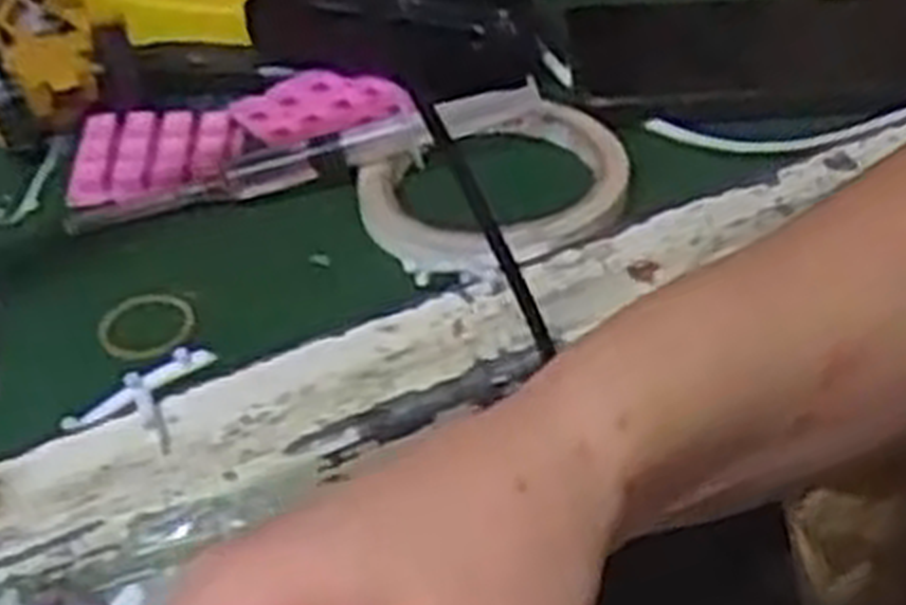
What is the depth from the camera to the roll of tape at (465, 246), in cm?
49.8
